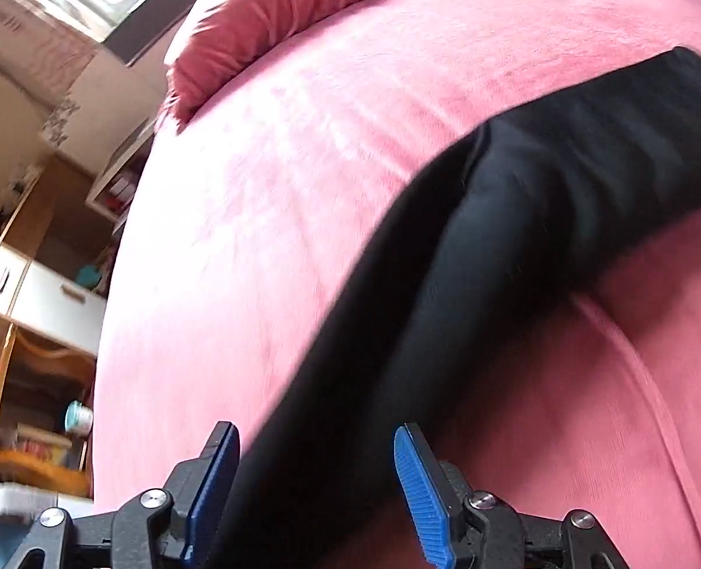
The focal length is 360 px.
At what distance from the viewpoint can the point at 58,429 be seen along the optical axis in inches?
38.77

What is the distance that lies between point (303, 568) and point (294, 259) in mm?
232

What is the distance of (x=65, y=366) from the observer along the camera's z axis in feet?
3.203

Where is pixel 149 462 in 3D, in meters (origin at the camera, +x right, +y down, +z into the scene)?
(-0.194, 0.169, 0.277)

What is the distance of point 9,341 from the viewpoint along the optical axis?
2.562 ft

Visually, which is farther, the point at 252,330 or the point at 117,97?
the point at 117,97

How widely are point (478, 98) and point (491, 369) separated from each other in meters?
0.249

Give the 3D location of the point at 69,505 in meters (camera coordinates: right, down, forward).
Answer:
(-0.669, 0.510, 0.535)

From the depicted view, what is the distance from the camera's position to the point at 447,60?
13.59 inches

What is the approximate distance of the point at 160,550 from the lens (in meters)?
0.052

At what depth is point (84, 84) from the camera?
104.6 cm

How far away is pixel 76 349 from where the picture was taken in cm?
105.4

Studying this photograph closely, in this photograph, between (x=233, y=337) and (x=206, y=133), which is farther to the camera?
(x=206, y=133)

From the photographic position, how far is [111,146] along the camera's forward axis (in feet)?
4.348

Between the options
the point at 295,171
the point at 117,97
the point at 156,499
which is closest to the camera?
the point at 156,499

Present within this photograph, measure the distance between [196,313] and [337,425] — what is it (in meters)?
0.232

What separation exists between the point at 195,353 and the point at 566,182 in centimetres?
32.2

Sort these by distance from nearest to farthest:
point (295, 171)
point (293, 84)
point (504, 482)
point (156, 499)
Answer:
point (156, 499) → point (504, 482) → point (295, 171) → point (293, 84)

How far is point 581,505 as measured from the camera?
0.121 metres

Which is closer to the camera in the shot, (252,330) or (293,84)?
(252,330)

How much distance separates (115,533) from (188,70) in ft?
2.867

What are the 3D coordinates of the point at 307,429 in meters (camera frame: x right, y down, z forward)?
(-0.020, 0.070, 0.162)

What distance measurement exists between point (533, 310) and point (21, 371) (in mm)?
1654
